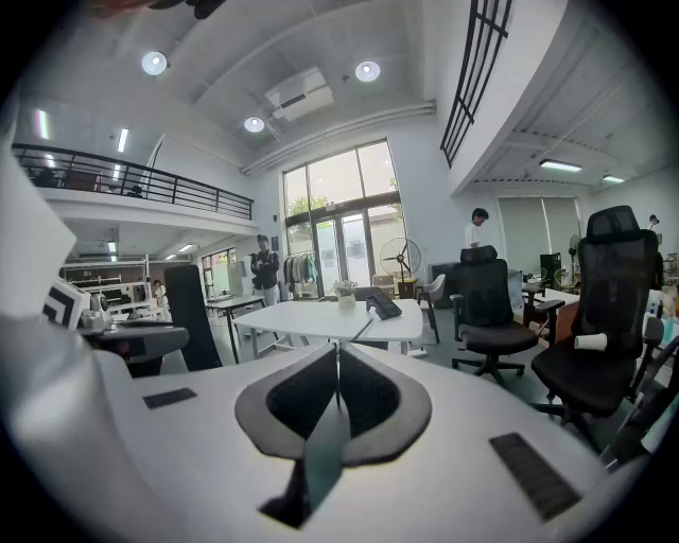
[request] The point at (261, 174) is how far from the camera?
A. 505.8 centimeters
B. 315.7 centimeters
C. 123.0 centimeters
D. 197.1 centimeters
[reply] A
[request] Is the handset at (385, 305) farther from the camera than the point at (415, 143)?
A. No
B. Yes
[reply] A
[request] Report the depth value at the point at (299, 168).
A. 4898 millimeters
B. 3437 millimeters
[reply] A
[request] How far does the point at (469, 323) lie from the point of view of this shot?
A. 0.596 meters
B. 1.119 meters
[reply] B
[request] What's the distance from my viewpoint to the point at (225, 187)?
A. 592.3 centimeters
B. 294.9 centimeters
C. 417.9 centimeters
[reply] C
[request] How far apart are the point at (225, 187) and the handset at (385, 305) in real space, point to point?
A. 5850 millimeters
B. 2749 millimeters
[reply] A
